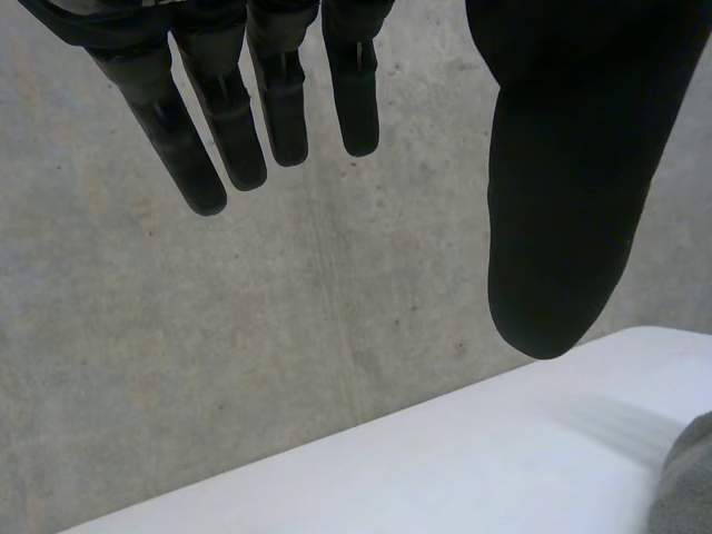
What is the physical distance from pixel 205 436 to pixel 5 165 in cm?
45.4

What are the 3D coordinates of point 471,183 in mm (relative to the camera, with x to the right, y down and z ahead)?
(204, -157, 780)

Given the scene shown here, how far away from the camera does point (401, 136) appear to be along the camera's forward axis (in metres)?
0.73

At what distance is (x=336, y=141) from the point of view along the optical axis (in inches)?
27.35

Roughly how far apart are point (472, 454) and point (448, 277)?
30.0cm

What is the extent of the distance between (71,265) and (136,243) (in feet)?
0.28

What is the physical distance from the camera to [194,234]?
0.63 meters

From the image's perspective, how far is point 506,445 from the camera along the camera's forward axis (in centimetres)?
59.6

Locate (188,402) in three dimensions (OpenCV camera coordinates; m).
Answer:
(-0.248, 0.193, 0.639)

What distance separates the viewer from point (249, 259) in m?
0.66

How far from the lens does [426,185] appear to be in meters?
0.75

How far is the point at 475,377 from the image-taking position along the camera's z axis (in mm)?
797

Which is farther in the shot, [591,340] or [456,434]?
[591,340]

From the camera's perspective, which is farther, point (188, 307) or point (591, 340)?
point (591, 340)

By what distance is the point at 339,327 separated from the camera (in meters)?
0.71

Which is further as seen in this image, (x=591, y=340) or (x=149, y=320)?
(x=591, y=340)

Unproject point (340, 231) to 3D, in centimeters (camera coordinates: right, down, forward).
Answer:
(-2.6, -6.2, 70.4)

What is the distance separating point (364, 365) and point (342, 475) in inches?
7.25

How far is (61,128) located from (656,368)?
0.97 m

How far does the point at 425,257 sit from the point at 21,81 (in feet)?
2.05

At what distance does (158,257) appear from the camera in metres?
0.62
